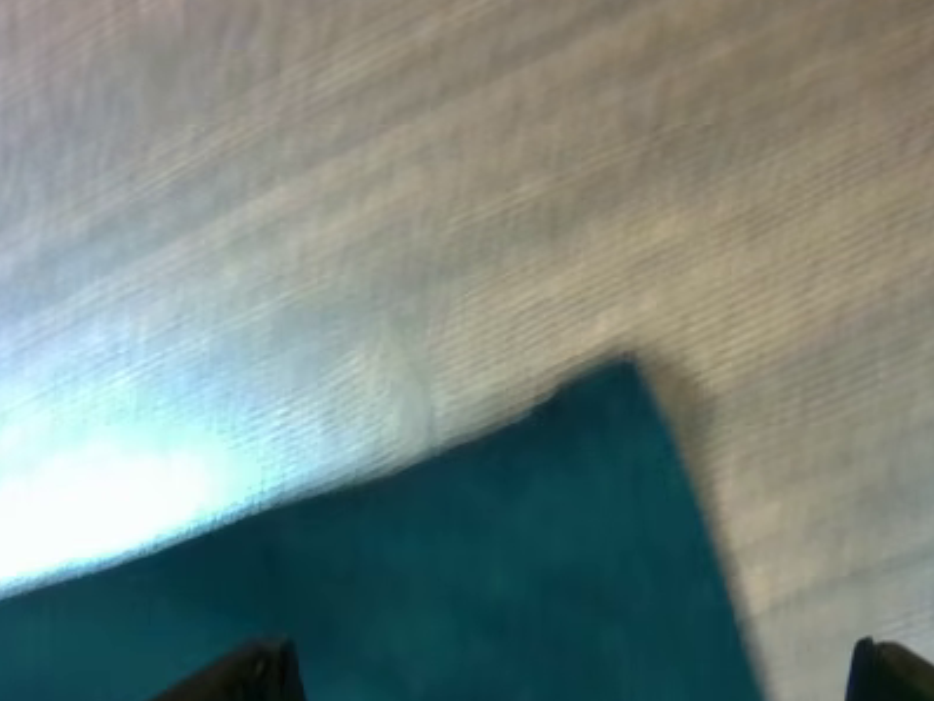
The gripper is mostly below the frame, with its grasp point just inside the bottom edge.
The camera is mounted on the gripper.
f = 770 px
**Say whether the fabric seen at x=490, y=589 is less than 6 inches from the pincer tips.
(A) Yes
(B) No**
A

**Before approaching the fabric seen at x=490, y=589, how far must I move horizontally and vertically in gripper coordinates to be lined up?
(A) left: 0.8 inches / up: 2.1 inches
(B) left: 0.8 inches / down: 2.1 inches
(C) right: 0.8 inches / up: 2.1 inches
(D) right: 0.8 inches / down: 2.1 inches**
B

